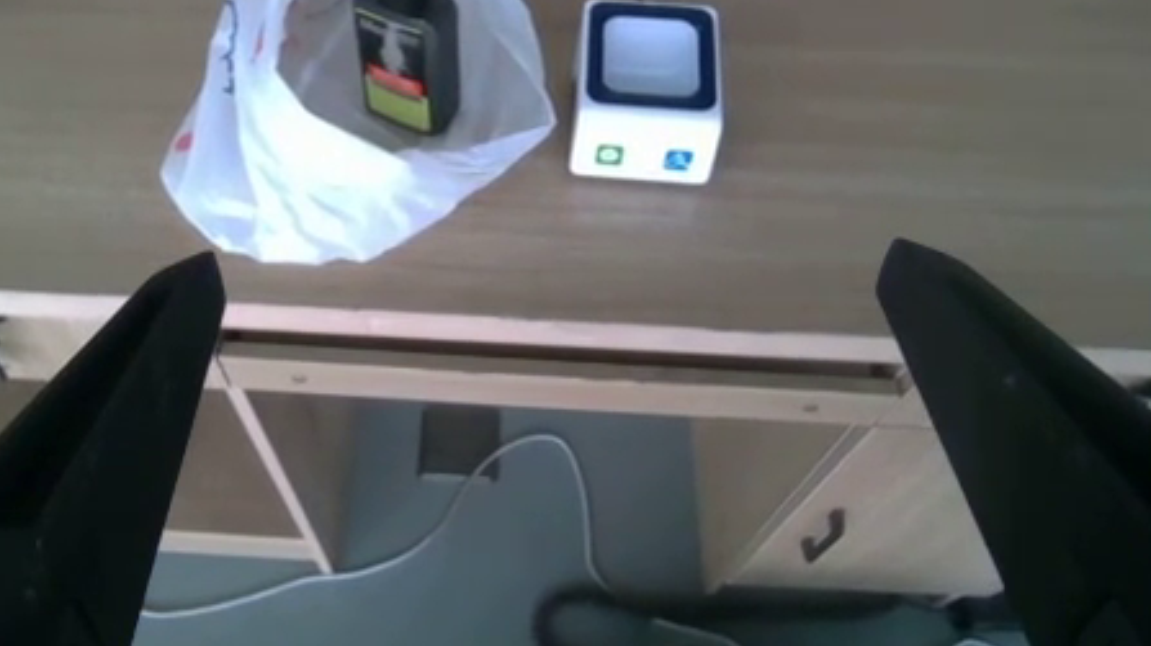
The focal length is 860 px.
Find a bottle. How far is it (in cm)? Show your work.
Position in the image: (402, 9)
Edge pixels: (357, 35), (457, 31)
Apparent span = √((457 - 357)² + (35 - 31)²) = 100 px
True span ≈ 6.6 cm
Depth = focal length × true span / apparent span = 860 × 6.6 / 100 = 56.8 cm
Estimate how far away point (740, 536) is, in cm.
97.0
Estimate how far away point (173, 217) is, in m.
0.56
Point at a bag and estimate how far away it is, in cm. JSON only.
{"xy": [305, 184], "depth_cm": 47.4}
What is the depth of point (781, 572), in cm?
97.3
